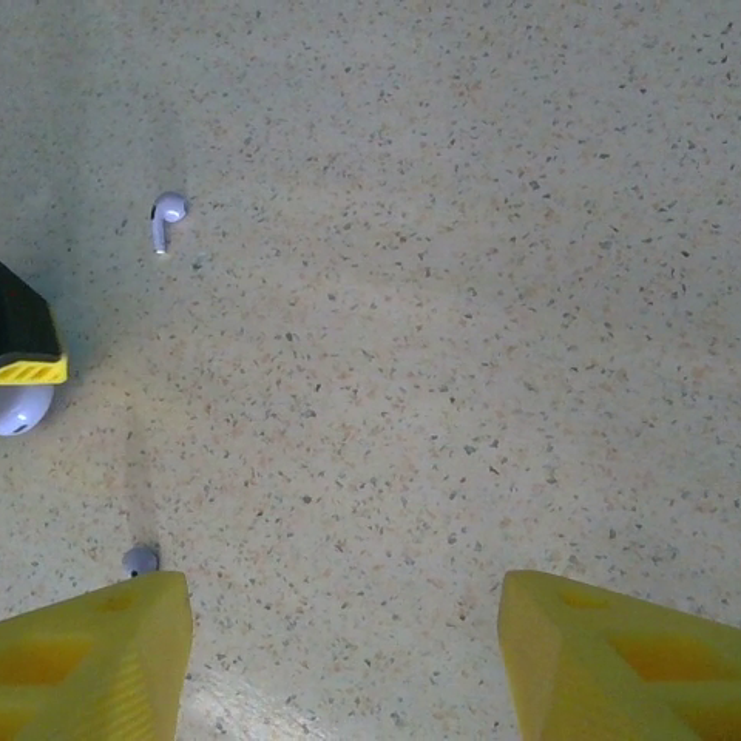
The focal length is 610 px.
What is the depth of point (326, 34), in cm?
31.9
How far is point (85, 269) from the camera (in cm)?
34.6
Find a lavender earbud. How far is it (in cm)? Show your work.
Position in the image: (167, 218)
Edge pixels: (153, 242), (178, 193)
Size in the image = √((178 - 153)² + (242 - 193)²) = 55 px
True size ≈ 2.9 cm
Distance = focal length × true size / size in the image = 610 × 2.9 / 55 = 32.2 cm
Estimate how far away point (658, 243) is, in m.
0.225
